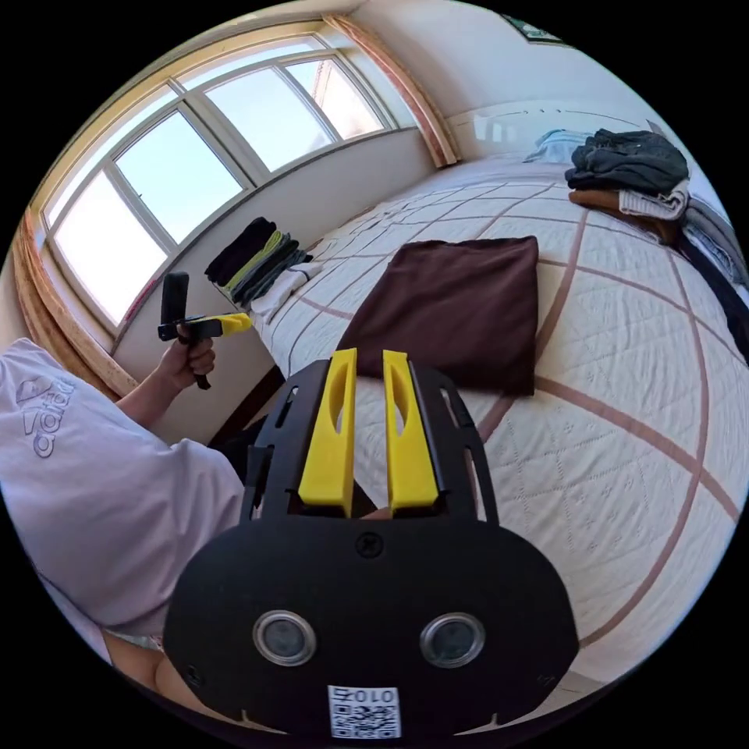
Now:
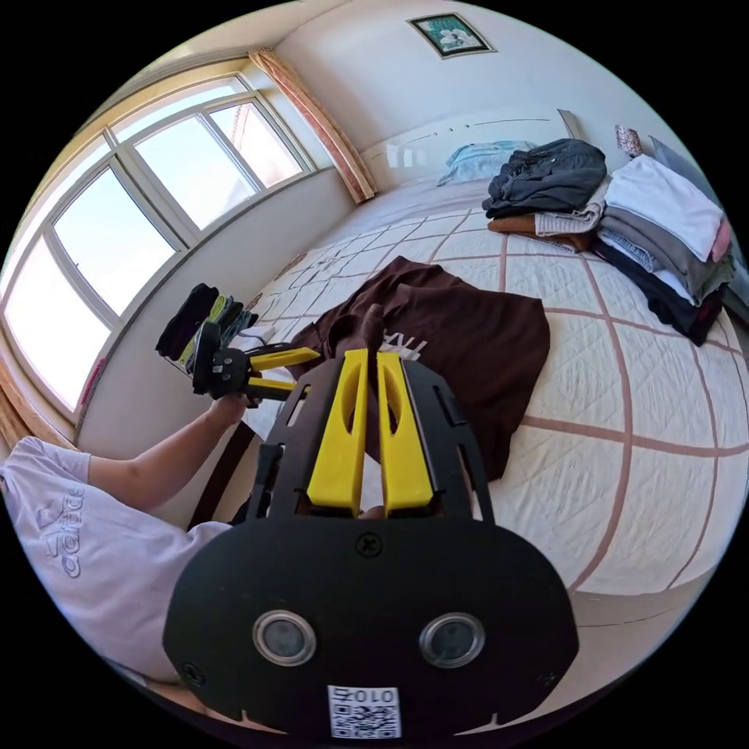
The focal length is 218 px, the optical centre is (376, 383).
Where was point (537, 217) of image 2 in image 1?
[622, 193]
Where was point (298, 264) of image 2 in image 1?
[365, 214]
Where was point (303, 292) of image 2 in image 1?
[361, 236]
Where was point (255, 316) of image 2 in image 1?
[309, 257]
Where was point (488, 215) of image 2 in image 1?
[570, 185]
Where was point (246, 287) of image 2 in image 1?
[308, 229]
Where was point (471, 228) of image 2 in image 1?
[551, 197]
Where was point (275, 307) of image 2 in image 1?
[330, 249]
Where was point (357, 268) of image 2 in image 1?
[420, 217]
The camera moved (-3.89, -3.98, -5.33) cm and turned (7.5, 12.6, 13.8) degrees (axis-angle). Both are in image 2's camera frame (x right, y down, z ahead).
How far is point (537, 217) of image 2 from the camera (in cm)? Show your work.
Match in image 1: (622, 193)
Lens distortion: too large to triangulate
Depth ≈ 28.4 cm
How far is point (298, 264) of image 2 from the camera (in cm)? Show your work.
Match in image 1: (365, 214)
Lens distortion: too large to triangulate
Depth ≈ 100.9 cm
